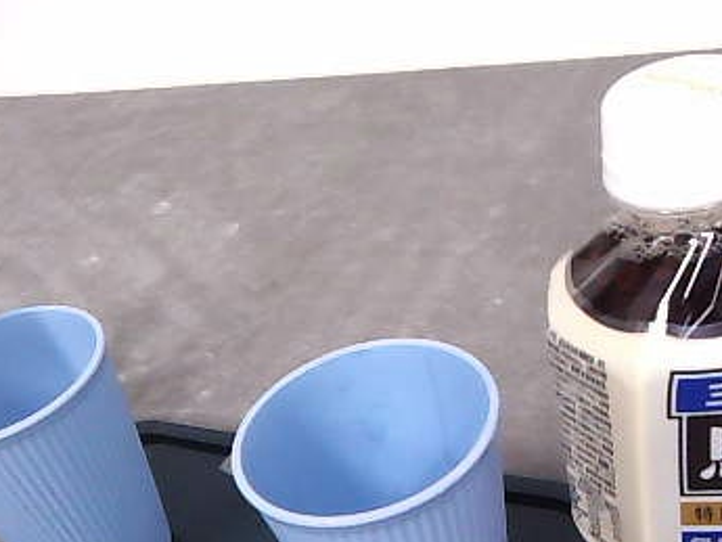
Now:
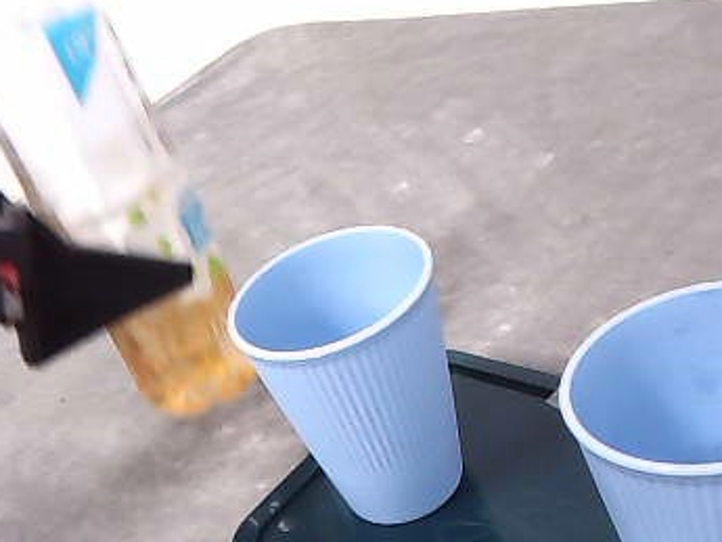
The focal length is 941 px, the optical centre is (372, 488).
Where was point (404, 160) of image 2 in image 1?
[94, 233]
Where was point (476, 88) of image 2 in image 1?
[160, 161]
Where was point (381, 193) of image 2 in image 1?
[72, 267]
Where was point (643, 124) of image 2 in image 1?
[319, 192]
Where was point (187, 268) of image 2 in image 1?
moved
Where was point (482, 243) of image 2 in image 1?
[177, 312]
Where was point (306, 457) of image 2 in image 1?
out of view
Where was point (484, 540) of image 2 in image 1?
out of view
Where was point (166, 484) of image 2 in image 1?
out of view
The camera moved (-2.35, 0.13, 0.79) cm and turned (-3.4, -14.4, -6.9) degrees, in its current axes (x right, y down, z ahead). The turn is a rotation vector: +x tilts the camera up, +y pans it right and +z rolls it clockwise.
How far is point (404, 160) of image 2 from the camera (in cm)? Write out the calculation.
Match in image 1: (94, 233)
Lens distortion: small
Without the rotation = (94, 233) rotated by (3.4, 14.4, 6.9) degrees = (370, 165)
Shift in x = 370 − 404 = -34 px
Pixels from centre = 370 − 372 = -2 px
Depth = (focal length × move right − pixels from centre × move ahead) / shift = (941 × (-2.35) − (-2) × 0.79) / (-34) = (-2211.35 − (-1.58)) / (-34) = -2209.77 / (-34) = 65.0 cm
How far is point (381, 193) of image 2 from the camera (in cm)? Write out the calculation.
Match in image 1: (72, 267)
Lens distortion: small
Without the rotation = (72, 267) rotated by (3.4, 14.4, 6.9) degrees = (346, 198)
Shift in x = 346 − 381 = -35 px
Pixels from centre = 346 − 372 = -26 px
Depth = (focal length × move right − pixels from centre × move ahead) / shift = (941 × (-2.35) − (-26) × 0.79) / (-35) = (-2211.35 − (-20.54)) / (-35) = -2190.81 / (-35) = 62.6 cm
